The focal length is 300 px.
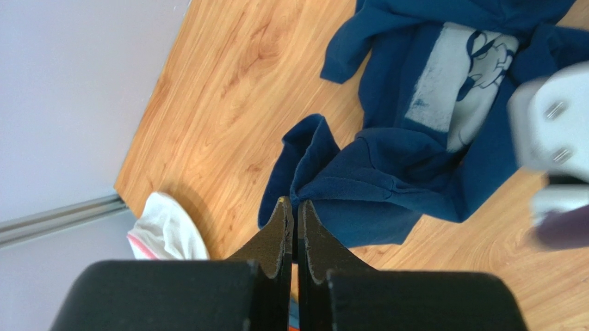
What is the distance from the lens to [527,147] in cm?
14.2

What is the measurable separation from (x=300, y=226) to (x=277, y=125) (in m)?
0.32

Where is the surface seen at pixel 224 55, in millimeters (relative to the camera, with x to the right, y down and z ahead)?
(-103, -161, 442)

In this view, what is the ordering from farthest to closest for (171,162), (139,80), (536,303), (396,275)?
(171,162)
(139,80)
(536,303)
(396,275)

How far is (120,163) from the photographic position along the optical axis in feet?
1.98

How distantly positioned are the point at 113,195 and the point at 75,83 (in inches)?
12.16

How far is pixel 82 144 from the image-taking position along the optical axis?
1.655 ft

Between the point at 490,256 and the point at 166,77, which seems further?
the point at 166,77

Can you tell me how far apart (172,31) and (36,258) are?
45.4 centimetres

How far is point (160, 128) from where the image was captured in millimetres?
537

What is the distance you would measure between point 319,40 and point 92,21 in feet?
0.94

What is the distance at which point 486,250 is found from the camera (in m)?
0.32

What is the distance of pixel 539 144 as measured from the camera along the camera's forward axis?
0.14 m

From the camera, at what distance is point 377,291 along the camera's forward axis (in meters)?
0.03

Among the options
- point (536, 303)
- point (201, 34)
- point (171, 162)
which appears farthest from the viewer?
point (171, 162)

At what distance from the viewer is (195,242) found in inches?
18.99

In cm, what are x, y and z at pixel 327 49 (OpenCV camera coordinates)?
(3.7, -13.2, 34.0)

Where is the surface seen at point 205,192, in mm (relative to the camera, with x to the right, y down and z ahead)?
(-150, 46, 508)

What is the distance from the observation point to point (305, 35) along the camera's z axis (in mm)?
377

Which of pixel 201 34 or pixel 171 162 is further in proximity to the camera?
pixel 171 162

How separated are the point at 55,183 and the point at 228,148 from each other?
32.3 cm

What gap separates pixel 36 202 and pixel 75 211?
0.07 metres
